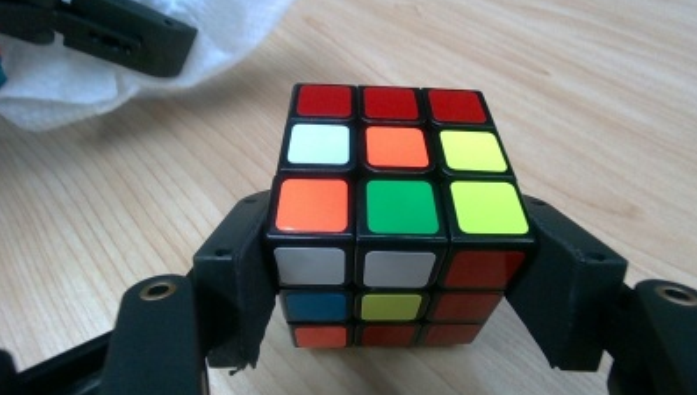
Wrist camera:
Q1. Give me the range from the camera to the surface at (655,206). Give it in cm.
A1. about 15.4 centimetres

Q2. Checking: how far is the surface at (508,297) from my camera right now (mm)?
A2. about 84 millimetres

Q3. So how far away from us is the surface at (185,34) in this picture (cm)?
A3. about 14.3 centimetres

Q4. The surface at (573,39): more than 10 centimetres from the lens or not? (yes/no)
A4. yes

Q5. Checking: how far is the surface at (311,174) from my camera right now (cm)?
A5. about 7.6 centimetres

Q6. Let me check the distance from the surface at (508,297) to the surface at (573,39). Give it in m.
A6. about 0.213 metres

